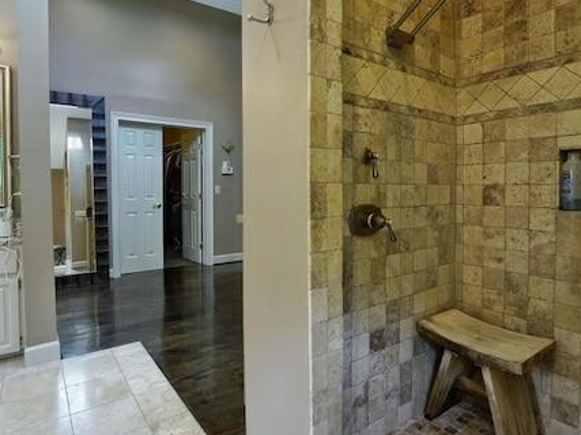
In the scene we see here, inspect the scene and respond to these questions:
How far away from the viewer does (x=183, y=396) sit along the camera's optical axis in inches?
78.0

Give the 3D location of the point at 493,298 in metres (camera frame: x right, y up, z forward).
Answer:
(1.00, -0.39, 1.74)

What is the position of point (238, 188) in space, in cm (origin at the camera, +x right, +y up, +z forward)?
(-78, 46, 516)

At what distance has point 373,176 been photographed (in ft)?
4.57

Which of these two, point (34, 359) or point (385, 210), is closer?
point (385, 210)

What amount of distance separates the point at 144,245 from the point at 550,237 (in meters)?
4.32

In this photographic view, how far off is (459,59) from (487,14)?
0.74ft

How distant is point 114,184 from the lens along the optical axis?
4.22m

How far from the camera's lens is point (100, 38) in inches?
154

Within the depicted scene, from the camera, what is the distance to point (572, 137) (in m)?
1.43

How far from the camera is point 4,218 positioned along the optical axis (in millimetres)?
2336

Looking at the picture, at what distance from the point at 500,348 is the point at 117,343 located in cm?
242

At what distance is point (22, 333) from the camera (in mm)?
2340

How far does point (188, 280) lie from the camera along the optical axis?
423 centimetres

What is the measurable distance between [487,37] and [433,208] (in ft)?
2.91

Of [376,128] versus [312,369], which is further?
[376,128]

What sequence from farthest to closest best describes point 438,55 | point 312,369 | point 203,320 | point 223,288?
point 223,288 → point 203,320 → point 438,55 → point 312,369

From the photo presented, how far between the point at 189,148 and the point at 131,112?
1.07m

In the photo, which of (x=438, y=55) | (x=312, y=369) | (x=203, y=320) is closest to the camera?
(x=312, y=369)

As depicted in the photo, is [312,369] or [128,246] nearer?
[312,369]

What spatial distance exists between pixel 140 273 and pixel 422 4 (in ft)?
13.9

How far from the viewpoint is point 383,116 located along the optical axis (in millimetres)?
1436

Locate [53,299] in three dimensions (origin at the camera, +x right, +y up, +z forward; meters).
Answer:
(-1.57, -0.53, 2.29)
